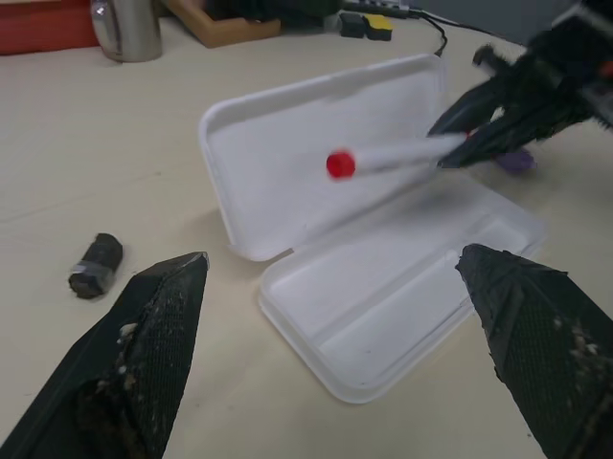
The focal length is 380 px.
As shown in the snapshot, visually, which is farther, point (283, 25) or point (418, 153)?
point (283, 25)

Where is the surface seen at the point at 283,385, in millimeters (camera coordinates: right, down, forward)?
(-11, 77, 186)

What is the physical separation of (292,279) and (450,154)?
118mm

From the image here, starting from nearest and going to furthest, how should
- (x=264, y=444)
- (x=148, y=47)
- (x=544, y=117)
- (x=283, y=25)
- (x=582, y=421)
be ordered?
(x=582, y=421) → (x=264, y=444) → (x=544, y=117) → (x=148, y=47) → (x=283, y=25)

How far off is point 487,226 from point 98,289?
261 mm

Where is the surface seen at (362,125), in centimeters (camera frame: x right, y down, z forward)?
(3.6, -6.9, 24.6)

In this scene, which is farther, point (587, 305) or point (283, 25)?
point (283, 25)

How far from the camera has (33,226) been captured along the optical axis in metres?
0.25

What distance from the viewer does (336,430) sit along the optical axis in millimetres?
172

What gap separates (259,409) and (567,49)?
239mm

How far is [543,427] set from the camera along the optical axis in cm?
7.0

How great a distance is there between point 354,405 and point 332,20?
1.811ft

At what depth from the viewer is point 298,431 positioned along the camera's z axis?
0.560 ft

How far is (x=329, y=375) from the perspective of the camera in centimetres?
18.8

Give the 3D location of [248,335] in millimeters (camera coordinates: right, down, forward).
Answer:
(-31, 56, 204)

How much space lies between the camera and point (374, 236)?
0.845 ft

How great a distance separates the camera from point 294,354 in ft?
0.65

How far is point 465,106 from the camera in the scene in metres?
0.22

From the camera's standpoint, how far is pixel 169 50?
19.06 inches

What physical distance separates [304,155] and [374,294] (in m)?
0.09

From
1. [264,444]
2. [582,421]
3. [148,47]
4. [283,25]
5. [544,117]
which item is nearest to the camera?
[582,421]

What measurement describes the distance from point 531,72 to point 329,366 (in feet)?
0.62

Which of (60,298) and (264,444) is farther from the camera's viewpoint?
(60,298)
